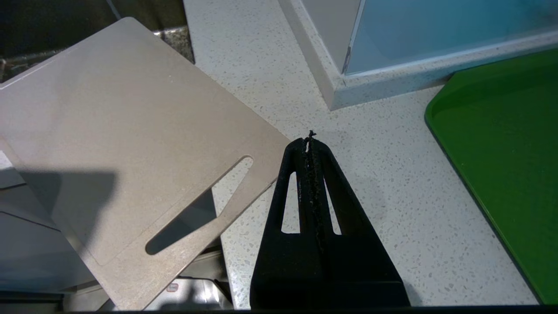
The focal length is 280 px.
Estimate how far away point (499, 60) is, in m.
0.377
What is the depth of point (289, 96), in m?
0.379
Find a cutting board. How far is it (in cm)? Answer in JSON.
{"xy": [127, 132], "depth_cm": 35.0}
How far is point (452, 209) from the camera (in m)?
0.308
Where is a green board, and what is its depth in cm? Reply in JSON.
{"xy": [493, 109], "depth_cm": 37.0}
